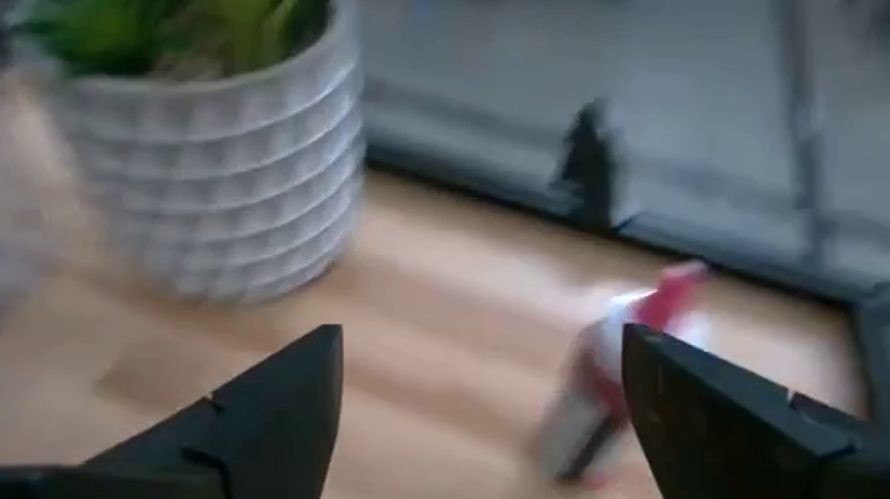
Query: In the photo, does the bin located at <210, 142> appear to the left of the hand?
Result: Yes
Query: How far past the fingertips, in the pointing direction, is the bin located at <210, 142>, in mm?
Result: Approx. 106 mm.
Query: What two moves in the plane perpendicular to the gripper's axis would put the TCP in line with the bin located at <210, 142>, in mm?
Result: Left: 92 mm; up: 21 mm.
